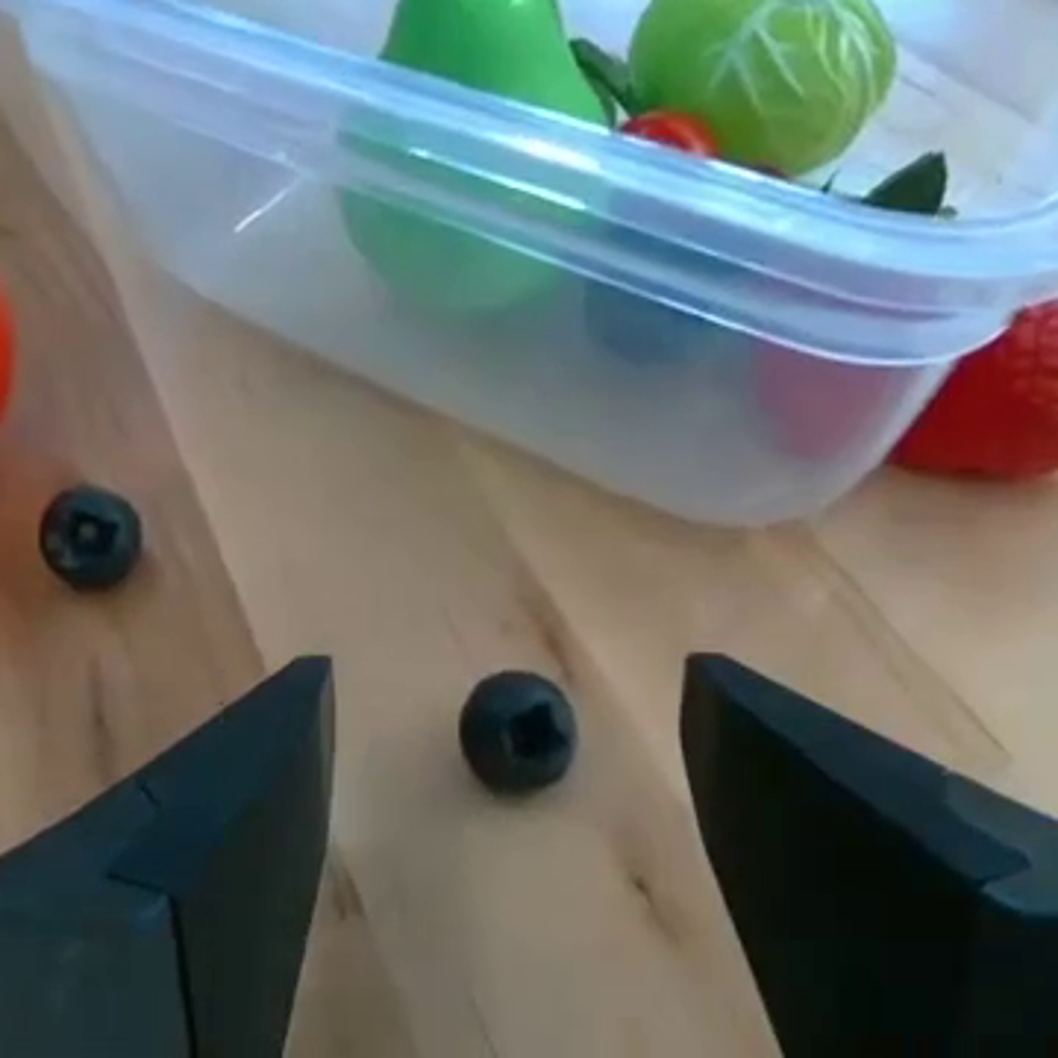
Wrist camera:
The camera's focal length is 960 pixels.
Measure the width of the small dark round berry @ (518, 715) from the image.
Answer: 15mm.
